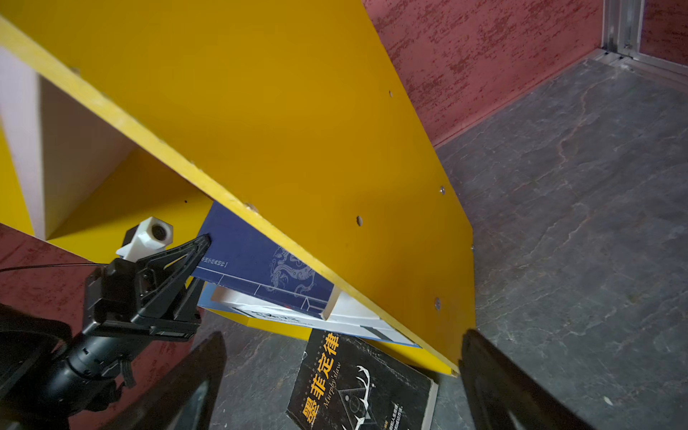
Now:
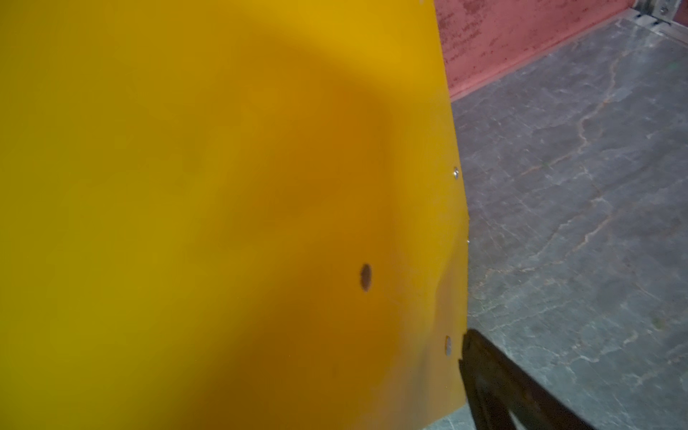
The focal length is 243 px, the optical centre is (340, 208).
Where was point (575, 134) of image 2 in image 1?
[556, 154]
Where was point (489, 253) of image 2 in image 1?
[491, 256]
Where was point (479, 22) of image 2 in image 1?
[466, 77]
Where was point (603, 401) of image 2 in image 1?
[591, 366]
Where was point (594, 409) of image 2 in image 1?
[584, 374]
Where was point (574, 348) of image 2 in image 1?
[565, 326]
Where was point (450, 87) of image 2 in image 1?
[451, 127]
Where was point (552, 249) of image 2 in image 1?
[542, 248]
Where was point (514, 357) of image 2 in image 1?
[516, 338]
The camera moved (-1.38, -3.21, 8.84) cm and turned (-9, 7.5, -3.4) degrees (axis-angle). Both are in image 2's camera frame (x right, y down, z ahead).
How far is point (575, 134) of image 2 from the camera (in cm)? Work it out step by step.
In image 1: (556, 154)
Lens distortion: small
Corrected for the turn = (556, 154) rotated by (9, -7.5, 3.4) degrees = (516, 131)
Parallax in x = 516 − 575 = -59 px
Pixels from centre = 516 − 340 = 176 px
Depth = (focal length × move right − pixels from centre × move ahead) ÷ parallax = (243 × (-1.38) − 176 × 8.84) ÷ (-59) = (-335.34 − 1555.84) ÷ (-59) = -1891.18 ÷ (-59) = 32.1 cm
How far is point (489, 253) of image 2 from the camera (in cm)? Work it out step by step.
In image 1: (491, 256)
Lens distortion: small
Corrected for the turn = (491, 256) rotated by (9, -7.5, 3.4) degrees = (446, 223)
Parallax in x = 446 − 489 = -43 px
Pixels from centre = 446 − 340 = 106 px
Depth = (focal length × move right − pixels from centre × move ahead) ÷ parallax = (243 × (-1.38) − 106 × 8.84) ÷ (-43) = (-335.34 − 937.04) ÷ (-43) = -1272.38 ÷ (-43) = 29.6 cm
